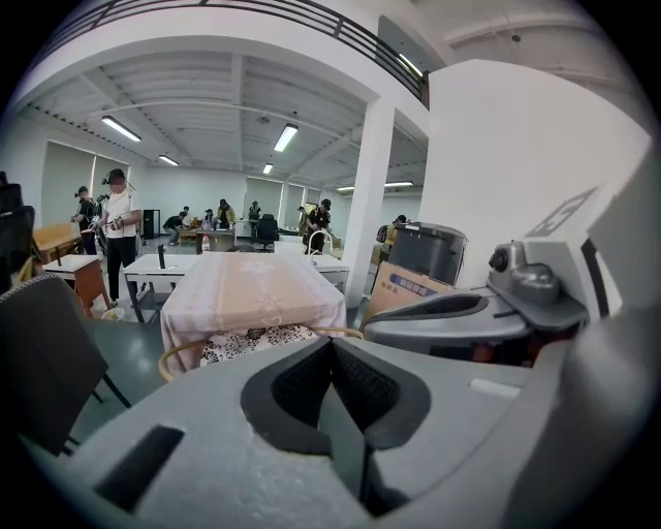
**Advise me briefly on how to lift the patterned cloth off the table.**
Pinch one edge and lift gently.

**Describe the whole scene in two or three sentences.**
A fisheye view looks past grey gripper jaws into a large white room with a railed upper level and strip lights on the ceiling. A table covered with a pale patterned cloth stands in the middle, with chairs and other tables around it. Several people are standing or working further back, and a cardboard box and a dark lidded bin are on the right.

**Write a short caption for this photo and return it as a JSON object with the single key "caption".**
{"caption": "Gripper's view of a busy white-walled workspace"}

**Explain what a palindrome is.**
A palindrome is a word or phrase that reads the same forwards and backwards, such as "level".

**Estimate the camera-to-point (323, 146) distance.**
about 3.012m

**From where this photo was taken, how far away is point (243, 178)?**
about 4.416m

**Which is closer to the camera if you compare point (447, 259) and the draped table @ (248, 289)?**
the draped table @ (248, 289)

